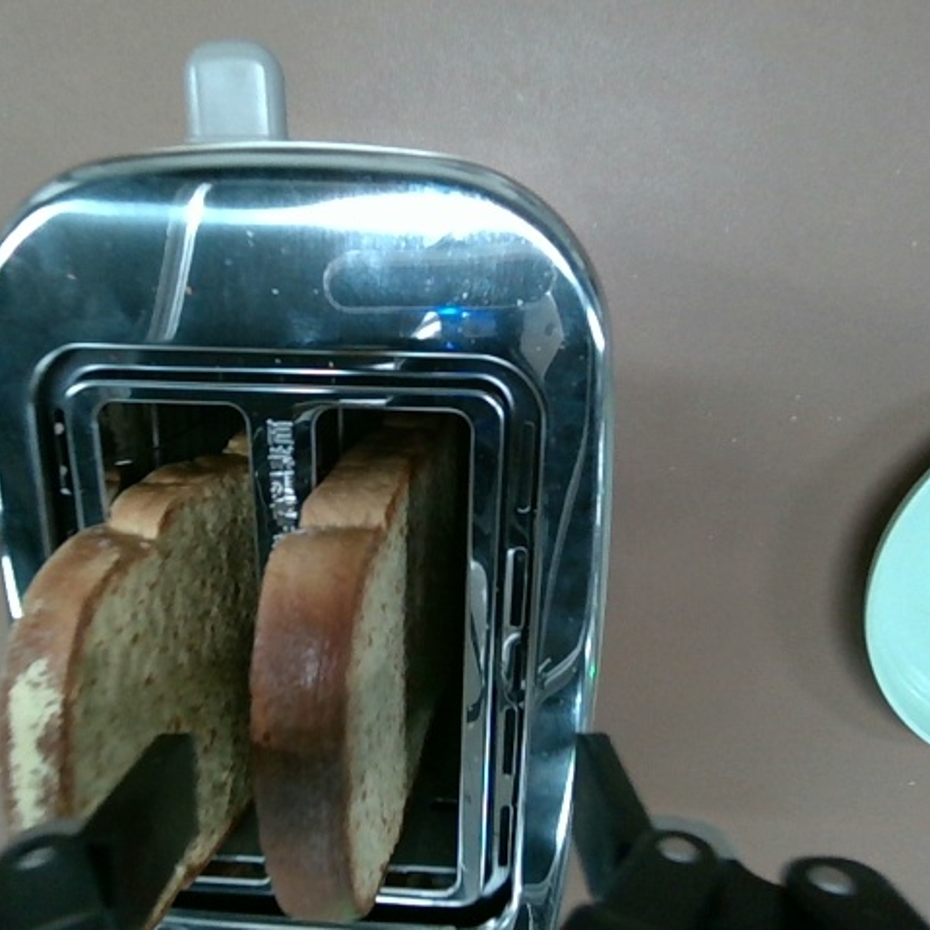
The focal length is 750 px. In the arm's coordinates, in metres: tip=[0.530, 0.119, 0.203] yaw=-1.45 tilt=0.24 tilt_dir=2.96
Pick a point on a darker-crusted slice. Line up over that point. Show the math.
Darker-crusted slice: at (338, 698)
Where the gripper would land: (384, 751)
Error right in the image ≈ -0.006 m
Error up in the image ≈ 0.023 m
Image right, in the arm's axes = (cos(yaw), sin(yaw)) = (cos(-1.45), sin(-1.45)) = (0.121, -0.993)
Image up, in the arm's axes = (-sin(yaw), cos(yaw)) = (0.993, 0.121)
Move = error right * image right + error up * image up = -0.006 * (0.121, -0.993) + 0.023 * (0.993, 0.121) = (0.022, 0.009) m
Goal = tip + move = (0.530, 0.119) + (0.022, 0.009) = (0.552, 0.128) m
Length of the move = sqrt(0.022^2 + 0.009^2) = 0.024 m
Lined up already (within 0.02 m)? 0.024 >= 0.02, so no
